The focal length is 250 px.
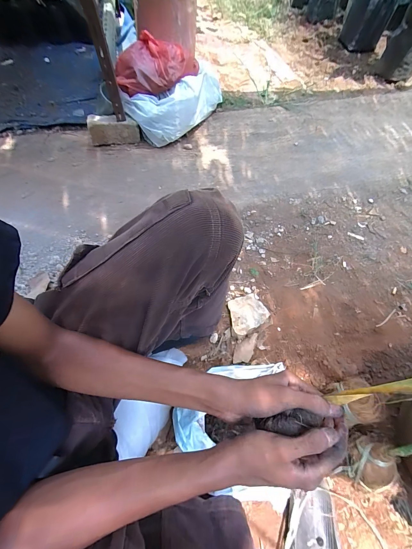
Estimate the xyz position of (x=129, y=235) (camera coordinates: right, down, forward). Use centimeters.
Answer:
(-9.7, -4.9, 32.4)

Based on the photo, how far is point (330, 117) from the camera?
1.293m

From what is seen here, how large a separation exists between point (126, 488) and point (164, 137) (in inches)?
44.92

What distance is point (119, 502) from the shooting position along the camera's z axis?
27.1 centimetres

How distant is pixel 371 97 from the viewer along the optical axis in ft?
4.793

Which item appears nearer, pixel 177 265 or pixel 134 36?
pixel 177 265

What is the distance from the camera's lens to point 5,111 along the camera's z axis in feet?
3.934

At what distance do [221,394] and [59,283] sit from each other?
268mm

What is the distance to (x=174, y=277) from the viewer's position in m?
0.302

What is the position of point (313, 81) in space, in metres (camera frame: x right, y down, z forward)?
(0.633, -1.138, 1.505)

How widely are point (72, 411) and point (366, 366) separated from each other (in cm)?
74.5

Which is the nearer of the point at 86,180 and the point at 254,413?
the point at 254,413

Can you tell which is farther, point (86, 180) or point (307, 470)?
point (86, 180)

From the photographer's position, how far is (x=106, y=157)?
42.32 inches

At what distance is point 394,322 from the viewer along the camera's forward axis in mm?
796

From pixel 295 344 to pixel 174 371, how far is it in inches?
20.75

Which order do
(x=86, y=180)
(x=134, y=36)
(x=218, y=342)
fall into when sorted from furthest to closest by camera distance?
(x=134, y=36), (x=86, y=180), (x=218, y=342)

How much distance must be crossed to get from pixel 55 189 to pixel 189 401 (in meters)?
0.978

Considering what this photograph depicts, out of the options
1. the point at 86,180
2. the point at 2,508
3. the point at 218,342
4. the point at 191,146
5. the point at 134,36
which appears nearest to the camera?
the point at 2,508

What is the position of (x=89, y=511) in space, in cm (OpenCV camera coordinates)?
(-12.2, 24.8, 26.7)

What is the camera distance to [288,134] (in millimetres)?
1213

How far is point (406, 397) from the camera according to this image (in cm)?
59.4

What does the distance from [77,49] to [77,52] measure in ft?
0.111
